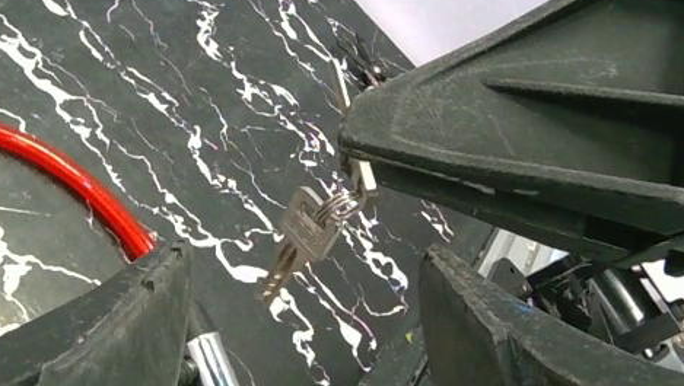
Query: Tell me the depth offset from point 474,364 to point 136,124.
Result: ~0.322 meters
Query: From this vantage point, how far off is point 655,217?
Result: ~0.135 meters
Query: Quick check: how far is point 293,109 from point 222,120?
Result: ~0.078 meters
